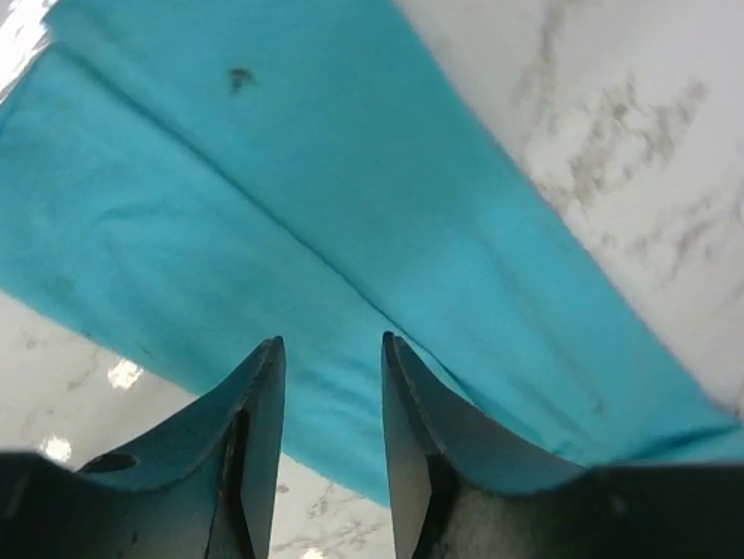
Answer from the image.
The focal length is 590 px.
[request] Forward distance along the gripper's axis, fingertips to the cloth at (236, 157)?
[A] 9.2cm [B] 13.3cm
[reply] [B]
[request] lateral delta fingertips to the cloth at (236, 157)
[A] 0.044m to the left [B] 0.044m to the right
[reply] [A]
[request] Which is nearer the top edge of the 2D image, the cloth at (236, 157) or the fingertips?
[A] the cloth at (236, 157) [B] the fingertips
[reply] [A]
